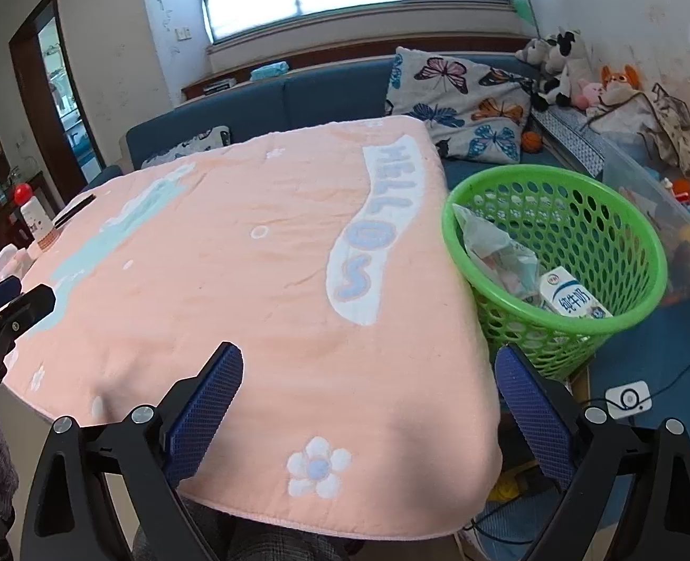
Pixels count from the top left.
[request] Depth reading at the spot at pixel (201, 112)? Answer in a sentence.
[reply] In camera coordinates, the spot at pixel (201, 112) has a depth of 1.360 meters.
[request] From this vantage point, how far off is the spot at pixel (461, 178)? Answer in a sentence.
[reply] The spot at pixel (461, 178) is at a depth of 0.992 meters.
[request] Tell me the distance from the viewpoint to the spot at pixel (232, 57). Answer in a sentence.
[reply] Seen from the camera, the spot at pixel (232, 57) lies at a depth of 1.733 meters.
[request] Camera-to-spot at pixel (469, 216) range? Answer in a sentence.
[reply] The spot at pixel (469, 216) appears at a camera distance of 0.300 meters.
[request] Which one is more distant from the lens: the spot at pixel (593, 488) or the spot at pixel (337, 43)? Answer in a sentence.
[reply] Depth comparison of the spot at pixel (593, 488) and the spot at pixel (337, 43): the farther is the spot at pixel (337, 43).
